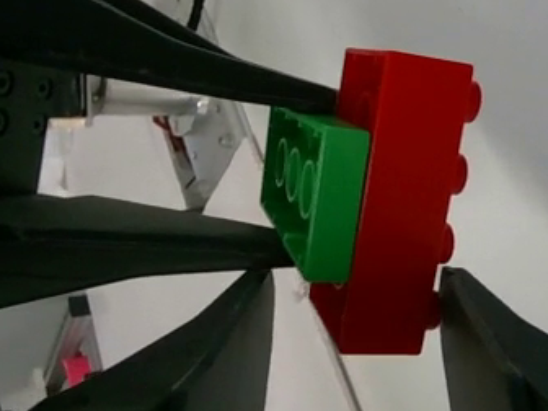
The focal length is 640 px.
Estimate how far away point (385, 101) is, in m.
0.123
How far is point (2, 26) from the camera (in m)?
0.110
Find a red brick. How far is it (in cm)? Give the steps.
Position in the image: (408, 196)
Endpoints: (367, 353), (417, 55)
Apparent size = sqrt((417 - 367)^2 + (353 - 55)^2) = 302 px
Physical size: about 6.2 cm
Depth = focal length * physical size / apparent size = 640 * 6.2 / 302 = 13.1 cm
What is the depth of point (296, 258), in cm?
13.2
